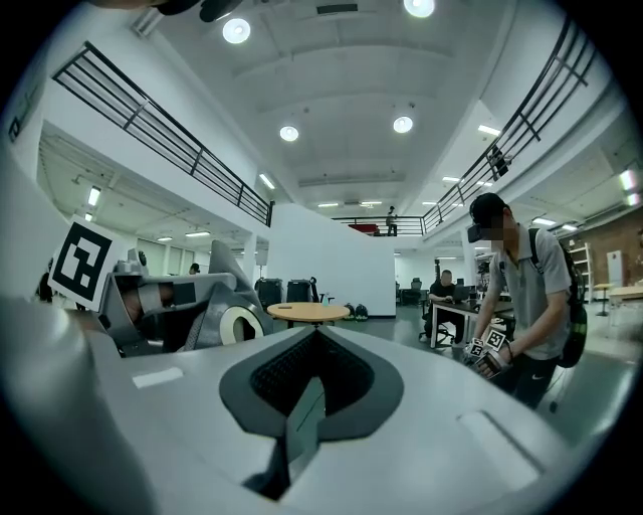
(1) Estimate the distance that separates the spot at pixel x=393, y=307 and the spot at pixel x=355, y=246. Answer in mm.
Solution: 1975
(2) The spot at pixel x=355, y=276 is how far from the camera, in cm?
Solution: 405.2
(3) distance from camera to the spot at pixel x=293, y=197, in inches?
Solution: 277.5
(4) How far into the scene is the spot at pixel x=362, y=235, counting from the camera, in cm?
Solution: 422.1
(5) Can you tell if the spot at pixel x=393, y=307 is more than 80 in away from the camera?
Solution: Yes
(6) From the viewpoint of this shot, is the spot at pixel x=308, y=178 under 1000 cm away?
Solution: Yes
